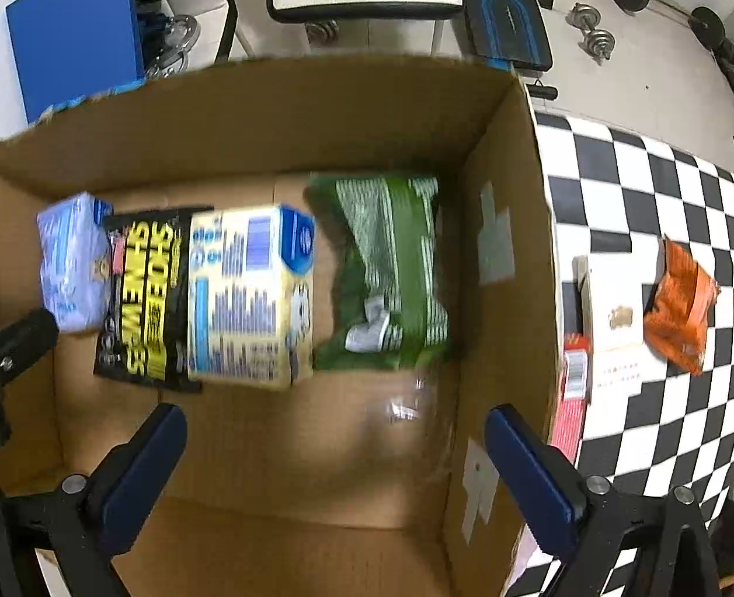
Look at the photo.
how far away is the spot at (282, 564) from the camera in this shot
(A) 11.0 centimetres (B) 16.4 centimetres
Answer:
(B)
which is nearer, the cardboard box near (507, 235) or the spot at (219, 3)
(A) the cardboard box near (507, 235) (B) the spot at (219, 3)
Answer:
(A)
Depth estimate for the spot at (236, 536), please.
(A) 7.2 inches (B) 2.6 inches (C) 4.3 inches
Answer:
(A)
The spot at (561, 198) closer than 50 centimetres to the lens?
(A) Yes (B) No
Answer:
(A)
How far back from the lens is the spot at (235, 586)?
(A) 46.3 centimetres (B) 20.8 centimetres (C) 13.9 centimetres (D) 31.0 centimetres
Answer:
(C)
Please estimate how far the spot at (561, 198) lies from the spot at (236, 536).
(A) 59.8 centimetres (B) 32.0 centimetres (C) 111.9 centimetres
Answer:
(B)
